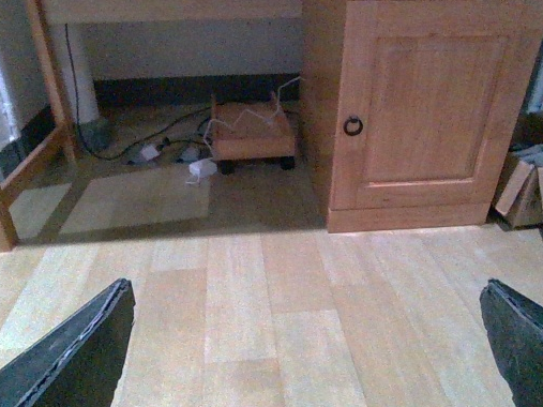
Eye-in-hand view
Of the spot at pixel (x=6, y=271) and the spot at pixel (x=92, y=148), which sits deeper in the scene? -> the spot at pixel (x=92, y=148)
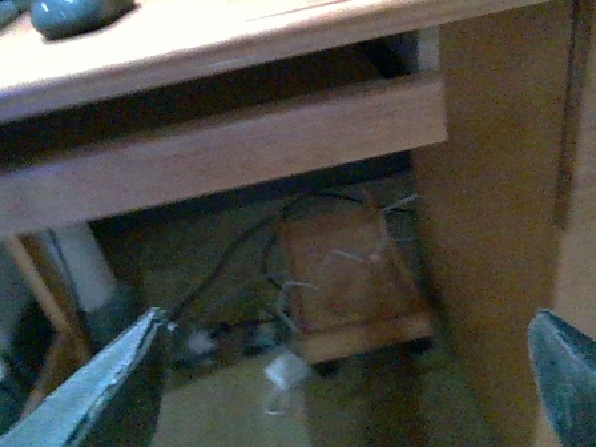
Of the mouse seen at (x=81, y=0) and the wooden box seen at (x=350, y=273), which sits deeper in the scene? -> the wooden box
